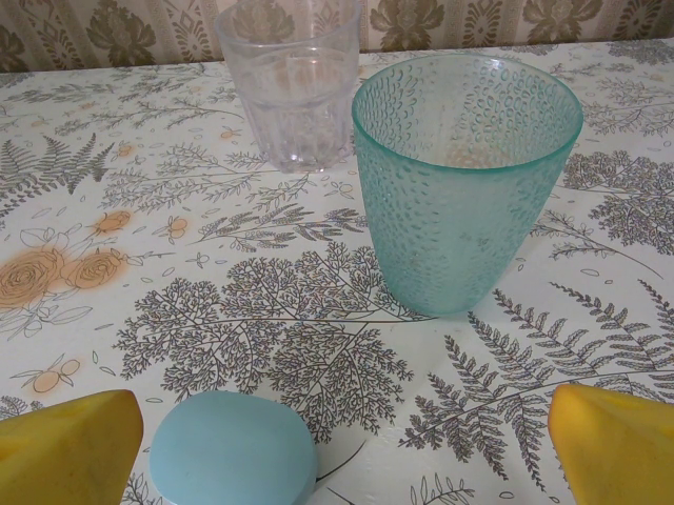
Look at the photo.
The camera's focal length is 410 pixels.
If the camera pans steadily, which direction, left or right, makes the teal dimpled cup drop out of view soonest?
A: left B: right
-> A: left
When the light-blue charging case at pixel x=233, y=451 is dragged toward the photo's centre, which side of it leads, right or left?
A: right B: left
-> A: right
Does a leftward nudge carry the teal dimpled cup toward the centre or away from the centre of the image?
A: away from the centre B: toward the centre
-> B: toward the centre
